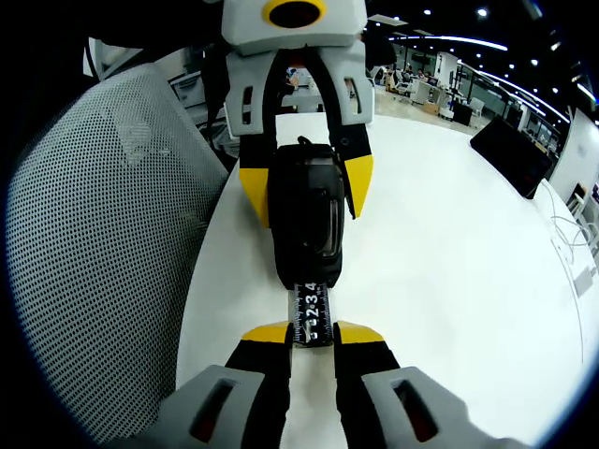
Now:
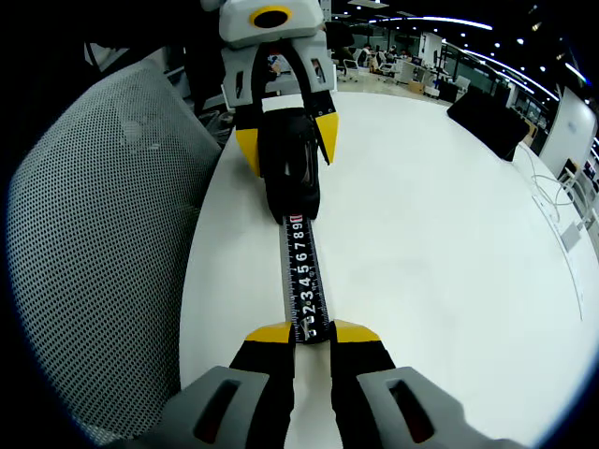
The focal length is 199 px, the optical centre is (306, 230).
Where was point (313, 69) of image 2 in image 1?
[346, 93]
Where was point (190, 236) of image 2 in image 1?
[186, 272]
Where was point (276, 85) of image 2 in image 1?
[293, 100]
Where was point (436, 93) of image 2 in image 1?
[450, 114]
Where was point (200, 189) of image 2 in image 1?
[201, 217]
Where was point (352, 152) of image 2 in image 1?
[374, 189]
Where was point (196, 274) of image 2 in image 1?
[190, 324]
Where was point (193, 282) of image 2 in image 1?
[186, 333]
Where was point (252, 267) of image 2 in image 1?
hidden
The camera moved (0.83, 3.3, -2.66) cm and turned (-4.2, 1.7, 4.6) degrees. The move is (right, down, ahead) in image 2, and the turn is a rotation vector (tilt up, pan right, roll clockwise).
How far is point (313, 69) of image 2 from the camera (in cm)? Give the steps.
Same point in image 1: (346, 93)
Lens distortion: too large to triangulate
Depth by eye ≈ 12.7 cm
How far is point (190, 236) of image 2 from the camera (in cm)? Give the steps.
Same point in image 1: (186, 272)
Lens distortion: too large to triangulate
Depth by eye ≈ 19.8 cm
